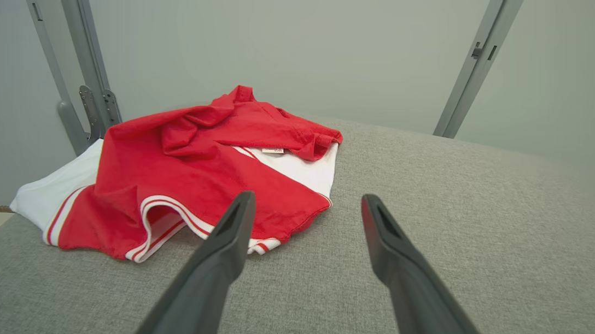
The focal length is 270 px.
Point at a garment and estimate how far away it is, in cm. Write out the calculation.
Location: (185, 169)
Edges: (42, 236), (342, 141)
Size in the image = √((342 - 42)² + (236 - 141)²) = 315 px
Real size ≈ 28.9 cm
Depth = focal length · real size / size in the image = 270 · 28.9 / 315 = 24.8 cm
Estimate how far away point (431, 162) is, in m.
0.330
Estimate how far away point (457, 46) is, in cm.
55.7
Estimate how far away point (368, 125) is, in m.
0.417
